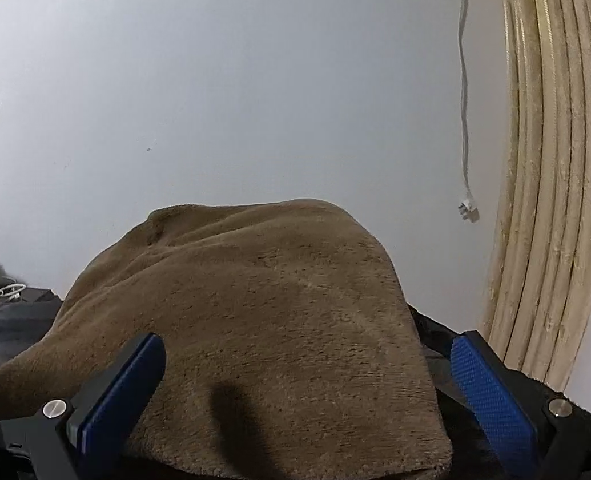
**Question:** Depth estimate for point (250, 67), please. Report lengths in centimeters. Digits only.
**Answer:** 88.5

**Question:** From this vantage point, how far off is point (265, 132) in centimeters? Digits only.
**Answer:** 93.2

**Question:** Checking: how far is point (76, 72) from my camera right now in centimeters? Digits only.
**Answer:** 81.9

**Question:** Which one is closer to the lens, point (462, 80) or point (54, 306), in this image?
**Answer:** point (54, 306)

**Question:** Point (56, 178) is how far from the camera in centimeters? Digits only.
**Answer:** 88.5

